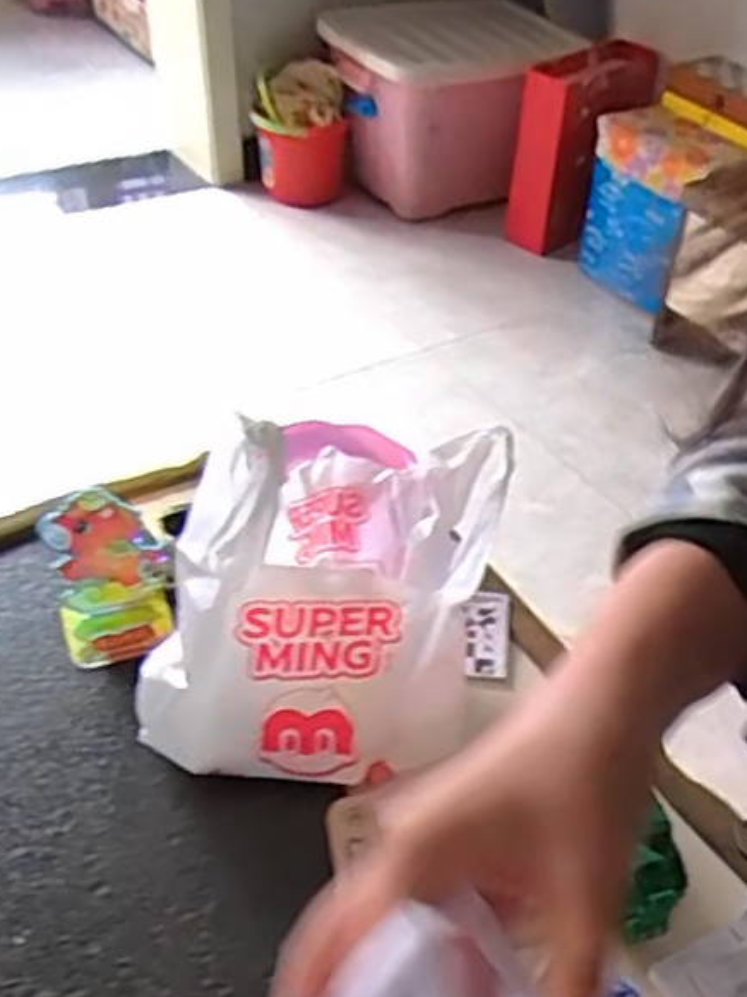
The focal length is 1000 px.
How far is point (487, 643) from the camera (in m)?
0.814
